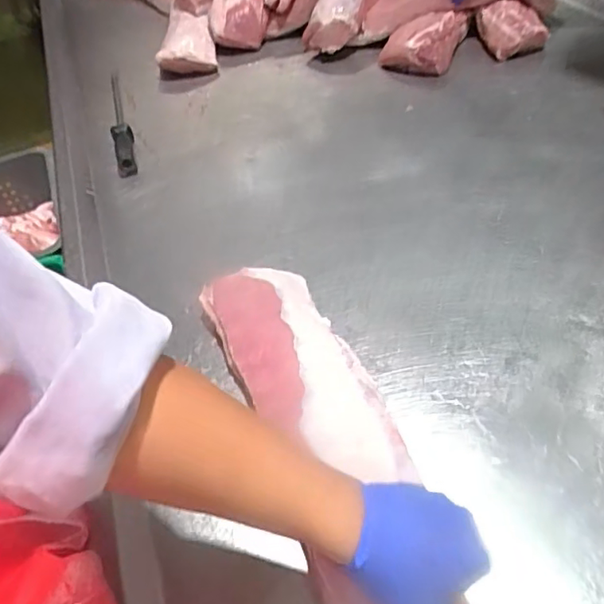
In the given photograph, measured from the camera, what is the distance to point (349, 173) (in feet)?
3.041

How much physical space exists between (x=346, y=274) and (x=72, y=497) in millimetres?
508

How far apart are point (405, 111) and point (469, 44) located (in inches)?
14.69

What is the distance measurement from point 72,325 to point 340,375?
1.132 feet

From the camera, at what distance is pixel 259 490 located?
330mm

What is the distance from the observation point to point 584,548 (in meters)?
0.481

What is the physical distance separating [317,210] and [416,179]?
0.570 ft

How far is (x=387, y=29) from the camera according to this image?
127.5 cm

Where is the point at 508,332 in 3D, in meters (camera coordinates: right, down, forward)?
(0.244, 0.036, 0.653)

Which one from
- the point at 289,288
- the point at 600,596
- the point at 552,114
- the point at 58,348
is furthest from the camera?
the point at 552,114

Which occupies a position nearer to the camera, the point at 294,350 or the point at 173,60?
the point at 294,350

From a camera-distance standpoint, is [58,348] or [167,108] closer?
[58,348]

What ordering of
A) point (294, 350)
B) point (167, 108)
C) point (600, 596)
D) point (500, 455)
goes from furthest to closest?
point (167, 108) > point (294, 350) > point (500, 455) > point (600, 596)

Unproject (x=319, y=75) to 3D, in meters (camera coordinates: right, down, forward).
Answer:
(0.038, -0.485, 1.199)

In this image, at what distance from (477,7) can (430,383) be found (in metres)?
1.036

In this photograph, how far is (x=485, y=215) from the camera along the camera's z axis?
815mm

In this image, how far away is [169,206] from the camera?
916 millimetres

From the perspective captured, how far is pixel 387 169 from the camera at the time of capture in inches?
36.72

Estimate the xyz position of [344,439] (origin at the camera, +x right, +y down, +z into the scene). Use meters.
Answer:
(0.041, 0.131, 0.533)

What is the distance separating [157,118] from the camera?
113.0 centimetres

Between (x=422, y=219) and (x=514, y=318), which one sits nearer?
(x=514, y=318)

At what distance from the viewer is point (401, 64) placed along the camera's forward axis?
1169 millimetres

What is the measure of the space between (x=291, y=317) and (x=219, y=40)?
901mm
